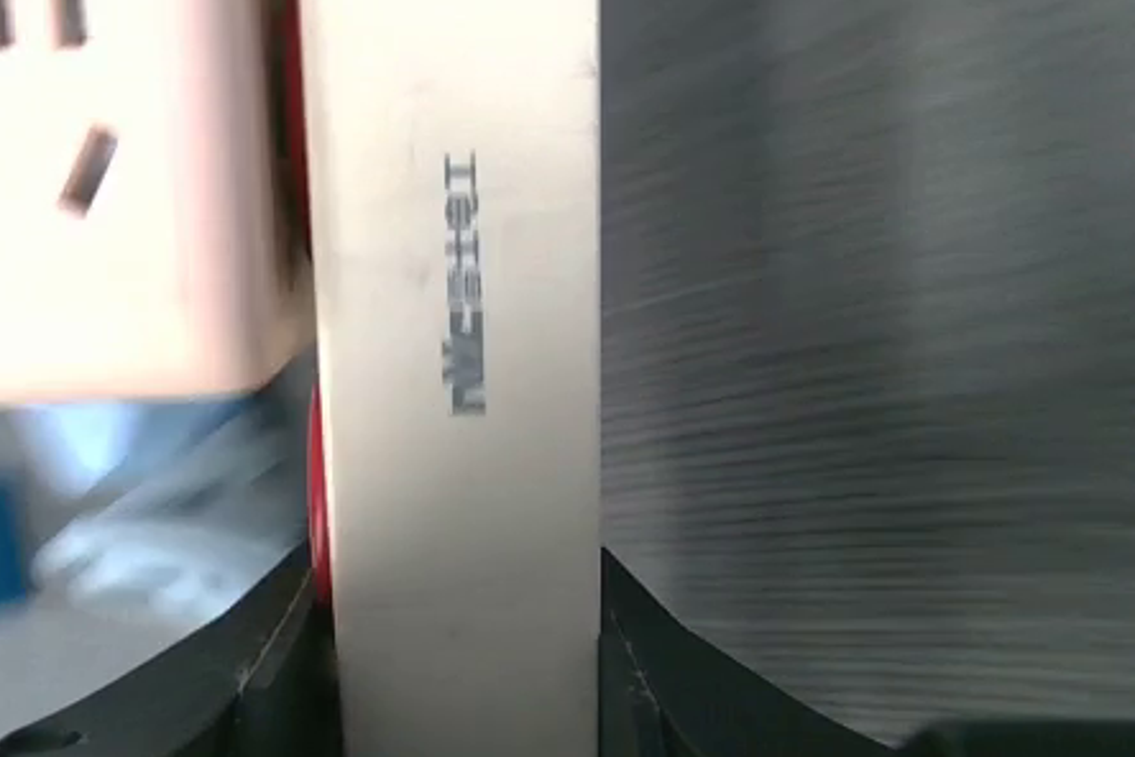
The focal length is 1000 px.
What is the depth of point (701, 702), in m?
0.086
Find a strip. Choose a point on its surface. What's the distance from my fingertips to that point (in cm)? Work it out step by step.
Where the fingertips would meet: pixel (460, 565), depth ≈ 14.9 cm
Strip: pixel (463, 343), depth ≈ 10.2 cm
Ahead = object depth - fingertip depth = 10.2 - 14.9 = -4.7 cm
Right of the fingertips ≈ 0.1 cm
Down from the fingertips ≈ -2.8 cm
Total distance = √(ahead² + right² + down²) = √((-4.7)² + 0.1² + (-2.8)²) = 5.5 cm
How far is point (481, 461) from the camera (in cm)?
10.4
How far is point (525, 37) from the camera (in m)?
0.096
